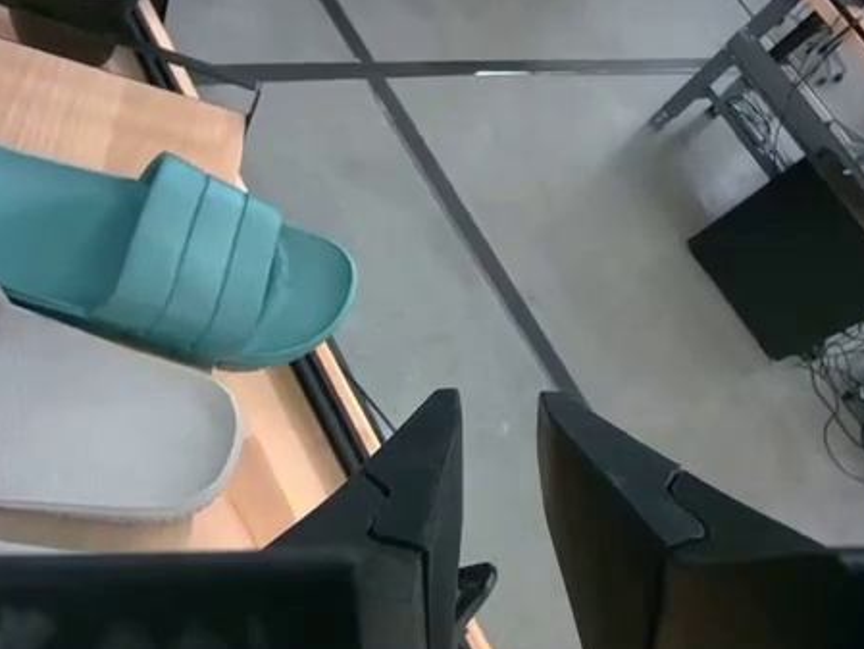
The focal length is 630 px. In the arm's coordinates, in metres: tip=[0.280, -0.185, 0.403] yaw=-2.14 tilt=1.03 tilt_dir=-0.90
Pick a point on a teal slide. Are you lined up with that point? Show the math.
Teal slide: pixel (131, 255)
Where the gripper would land if lowered straight down: (234, 603)
Error right in the image: about -0.084 m
Error up in the image: about 0.146 m
Image right, in the arm's axes = (cos(yaw), sin(yaw)) = (cos(-2.14), sin(-2.14)) = (-0.539, -0.842)
Image up, in the arm's axes = (-sin(yaw), cos(yaw)) = (0.842, -0.539)
Move = error right * image right + error up * image up = -0.084 * (-0.539, -0.842) + 0.146 * (0.842, -0.539) = (0.168, -0.008) m
New position = tip + move = (0.280, -0.185) + (0.168, -0.008) = (0.448, -0.193) m
Distance to move = sqrt(0.168^2 + (-0.008)^2) = 0.168 m
Lined up (within 0.02 m)? 0.168 >= 0.02, so no
